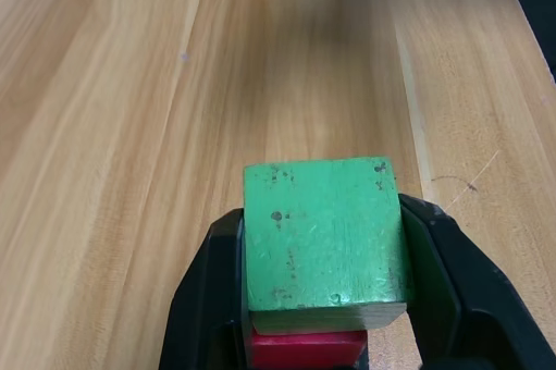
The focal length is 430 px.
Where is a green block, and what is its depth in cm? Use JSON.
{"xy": [324, 244], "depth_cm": 10.9}
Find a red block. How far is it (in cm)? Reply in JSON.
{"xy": [332, 349], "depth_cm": 13.0}
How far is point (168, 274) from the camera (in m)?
0.192
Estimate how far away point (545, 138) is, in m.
0.234
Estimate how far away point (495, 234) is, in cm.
20.3
